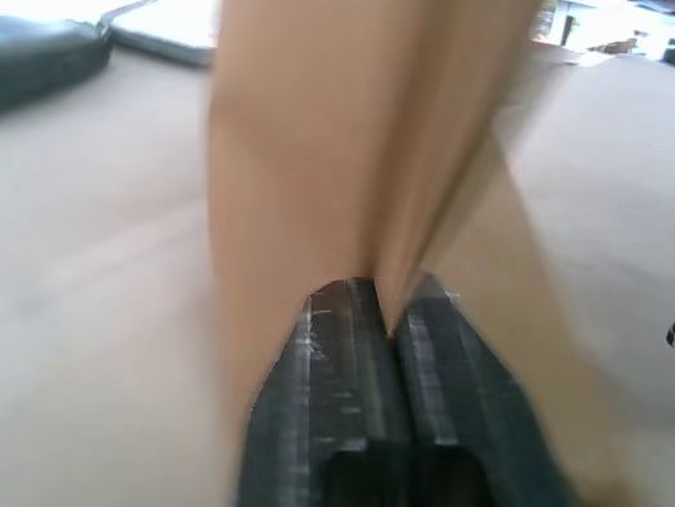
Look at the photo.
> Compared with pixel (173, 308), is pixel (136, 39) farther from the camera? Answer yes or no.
Yes
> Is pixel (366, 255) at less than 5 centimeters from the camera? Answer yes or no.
No
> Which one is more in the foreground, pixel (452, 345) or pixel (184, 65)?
Pixel (452, 345)
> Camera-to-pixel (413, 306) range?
7.1 centimeters
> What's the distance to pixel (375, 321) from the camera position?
7.0 centimeters
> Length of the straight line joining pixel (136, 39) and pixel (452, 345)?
47.2 centimeters
